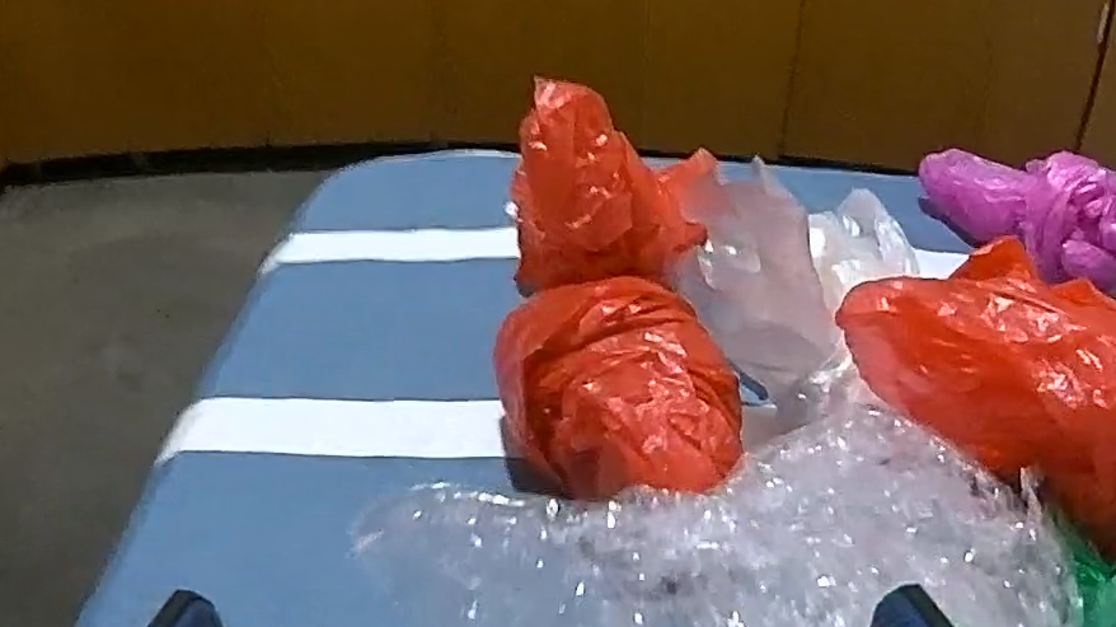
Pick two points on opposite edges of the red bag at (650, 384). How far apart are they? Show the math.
Real size ≈ 6.9 cm
Edge pixels: (499, 395), (737, 379)
Apparent size = √((737 - 499)² + (395 - 379)²) = 239 px
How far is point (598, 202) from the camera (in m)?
0.24
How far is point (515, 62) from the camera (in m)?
1.53
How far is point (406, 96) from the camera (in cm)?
156.5
